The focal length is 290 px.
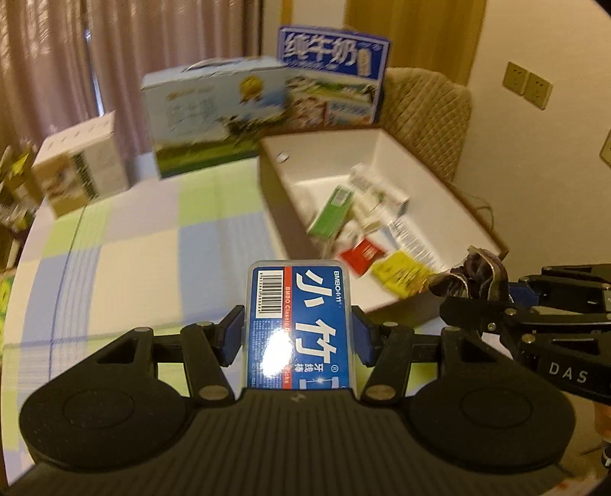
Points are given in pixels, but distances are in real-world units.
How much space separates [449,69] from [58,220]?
44.07 inches

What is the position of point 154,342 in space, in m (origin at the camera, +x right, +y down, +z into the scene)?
(-0.048, 0.033, 0.082)

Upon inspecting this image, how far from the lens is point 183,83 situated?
0.408 meters

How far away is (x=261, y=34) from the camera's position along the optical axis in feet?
3.528

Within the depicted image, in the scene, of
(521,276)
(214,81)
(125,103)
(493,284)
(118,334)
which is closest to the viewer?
(493,284)

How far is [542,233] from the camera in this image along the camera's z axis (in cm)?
64.1

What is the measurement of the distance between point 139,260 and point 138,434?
0.410 meters

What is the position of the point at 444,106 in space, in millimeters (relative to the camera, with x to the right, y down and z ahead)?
(447, -424, 727)

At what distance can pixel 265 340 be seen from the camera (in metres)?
0.129

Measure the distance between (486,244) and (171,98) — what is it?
552 millimetres

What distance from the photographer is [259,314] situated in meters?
0.136

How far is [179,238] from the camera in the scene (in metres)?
0.427

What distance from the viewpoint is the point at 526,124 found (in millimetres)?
598

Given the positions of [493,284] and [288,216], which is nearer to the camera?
[493,284]

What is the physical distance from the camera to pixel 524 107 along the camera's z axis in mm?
581

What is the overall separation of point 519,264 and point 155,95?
109.7 cm

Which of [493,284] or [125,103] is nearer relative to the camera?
[493,284]

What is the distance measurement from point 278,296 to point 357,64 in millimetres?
534

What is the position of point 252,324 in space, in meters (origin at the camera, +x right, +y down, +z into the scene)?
(-0.023, 0.039, 0.133)

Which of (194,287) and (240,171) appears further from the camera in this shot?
(240,171)

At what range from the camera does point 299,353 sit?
126 millimetres

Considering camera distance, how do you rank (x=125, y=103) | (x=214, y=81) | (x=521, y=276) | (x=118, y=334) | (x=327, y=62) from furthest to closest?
(x=125, y=103) → (x=521, y=276) → (x=327, y=62) → (x=214, y=81) → (x=118, y=334)

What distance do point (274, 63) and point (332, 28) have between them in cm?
15.0
